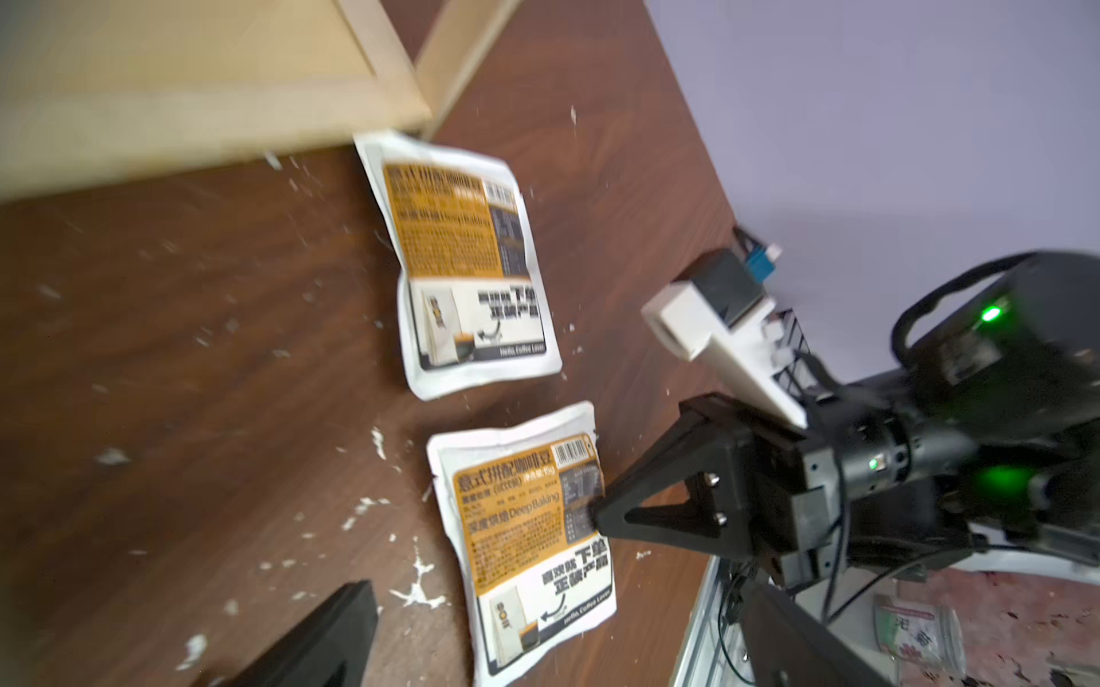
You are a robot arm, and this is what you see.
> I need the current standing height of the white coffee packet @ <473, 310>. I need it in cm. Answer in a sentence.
It stands 2.0 centimeters high.
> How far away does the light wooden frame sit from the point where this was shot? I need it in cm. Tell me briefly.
13.8 centimeters, roughly.
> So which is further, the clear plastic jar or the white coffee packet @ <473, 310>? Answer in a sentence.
The farther one is the clear plastic jar.
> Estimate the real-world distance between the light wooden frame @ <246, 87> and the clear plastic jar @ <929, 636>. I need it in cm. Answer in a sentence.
It's about 87.3 centimeters.
